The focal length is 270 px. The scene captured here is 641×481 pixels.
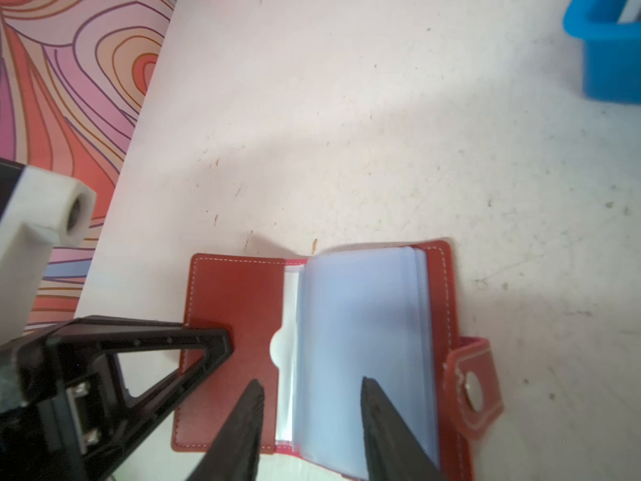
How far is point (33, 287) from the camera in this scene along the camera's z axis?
0.133m

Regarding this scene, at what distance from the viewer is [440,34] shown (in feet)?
0.544

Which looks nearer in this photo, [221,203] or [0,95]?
[221,203]

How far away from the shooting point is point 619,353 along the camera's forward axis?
9.5 cm

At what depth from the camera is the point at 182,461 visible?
199 millimetres

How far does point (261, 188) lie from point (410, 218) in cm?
12.9

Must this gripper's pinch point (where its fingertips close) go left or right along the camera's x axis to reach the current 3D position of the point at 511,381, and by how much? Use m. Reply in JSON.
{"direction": "right", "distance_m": 0.079}

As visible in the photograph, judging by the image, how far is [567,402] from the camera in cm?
9.8

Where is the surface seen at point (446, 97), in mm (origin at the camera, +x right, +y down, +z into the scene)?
(70, -75, 153)

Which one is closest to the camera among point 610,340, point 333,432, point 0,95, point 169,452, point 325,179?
point 610,340

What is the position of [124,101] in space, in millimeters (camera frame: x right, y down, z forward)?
(-382, -253, 505)

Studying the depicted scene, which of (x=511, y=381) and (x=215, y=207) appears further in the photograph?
(x=215, y=207)

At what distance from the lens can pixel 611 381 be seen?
9.4 centimetres

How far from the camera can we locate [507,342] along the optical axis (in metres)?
0.112

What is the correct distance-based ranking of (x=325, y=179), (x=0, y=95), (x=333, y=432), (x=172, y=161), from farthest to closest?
1. (x=0, y=95)
2. (x=172, y=161)
3. (x=325, y=179)
4. (x=333, y=432)

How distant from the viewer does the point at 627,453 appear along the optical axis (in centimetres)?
8.9

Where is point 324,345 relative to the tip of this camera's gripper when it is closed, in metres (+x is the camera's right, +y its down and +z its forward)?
(0.007, 0.004, 0.053)

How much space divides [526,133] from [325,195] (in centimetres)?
10.9

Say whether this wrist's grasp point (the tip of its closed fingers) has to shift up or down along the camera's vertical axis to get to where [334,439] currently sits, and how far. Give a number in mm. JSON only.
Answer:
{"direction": "down", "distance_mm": 42}

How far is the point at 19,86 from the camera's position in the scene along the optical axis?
15.47 inches

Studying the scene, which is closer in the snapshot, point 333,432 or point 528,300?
point 528,300

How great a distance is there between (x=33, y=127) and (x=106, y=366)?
502mm

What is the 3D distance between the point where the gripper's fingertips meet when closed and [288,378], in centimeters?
7.0

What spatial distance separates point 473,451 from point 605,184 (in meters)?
0.109

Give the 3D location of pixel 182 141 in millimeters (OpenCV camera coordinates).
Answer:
(-181, -121, 341)

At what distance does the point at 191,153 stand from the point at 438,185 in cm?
28.7

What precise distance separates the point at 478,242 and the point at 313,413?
4.53 inches
